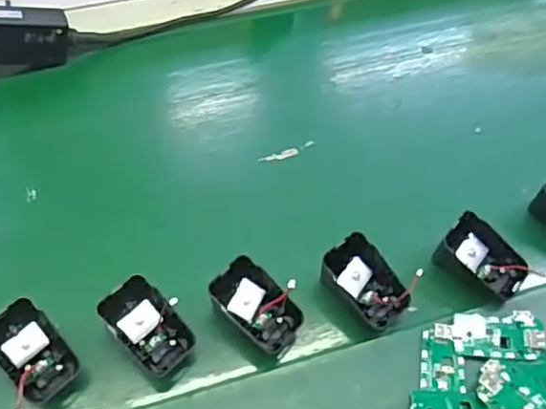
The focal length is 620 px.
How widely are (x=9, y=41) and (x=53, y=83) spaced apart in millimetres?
63

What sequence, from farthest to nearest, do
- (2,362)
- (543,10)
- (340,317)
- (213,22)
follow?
1. (543,10)
2. (213,22)
3. (340,317)
4. (2,362)

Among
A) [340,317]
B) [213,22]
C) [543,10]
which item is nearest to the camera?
[340,317]

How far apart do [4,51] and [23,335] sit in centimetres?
29.9

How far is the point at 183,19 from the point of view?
67.9 centimetres

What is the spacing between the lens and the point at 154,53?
662 mm

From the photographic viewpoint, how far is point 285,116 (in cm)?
63.5

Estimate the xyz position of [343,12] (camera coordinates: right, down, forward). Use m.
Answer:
(0.092, -0.250, 0.804)

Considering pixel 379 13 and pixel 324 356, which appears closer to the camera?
pixel 324 356

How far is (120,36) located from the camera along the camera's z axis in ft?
2.122

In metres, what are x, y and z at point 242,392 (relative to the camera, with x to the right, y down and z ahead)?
(-0.022, 0.131, 0.430)

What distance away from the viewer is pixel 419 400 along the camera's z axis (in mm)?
436

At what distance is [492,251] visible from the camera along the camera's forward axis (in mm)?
503

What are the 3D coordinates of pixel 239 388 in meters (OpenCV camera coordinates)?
(-0.024, 0.129, 0.432)

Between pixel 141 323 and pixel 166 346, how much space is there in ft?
0.081

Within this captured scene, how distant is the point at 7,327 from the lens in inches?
16.76

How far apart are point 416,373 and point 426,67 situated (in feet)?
1.117

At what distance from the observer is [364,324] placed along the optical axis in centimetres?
46.8

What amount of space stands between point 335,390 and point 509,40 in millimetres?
453

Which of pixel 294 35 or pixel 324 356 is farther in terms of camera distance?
pixel 294 35

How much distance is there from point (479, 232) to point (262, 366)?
203 mm

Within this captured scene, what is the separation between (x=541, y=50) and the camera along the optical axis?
696 millimetres

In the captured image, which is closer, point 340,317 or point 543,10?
point 340,317
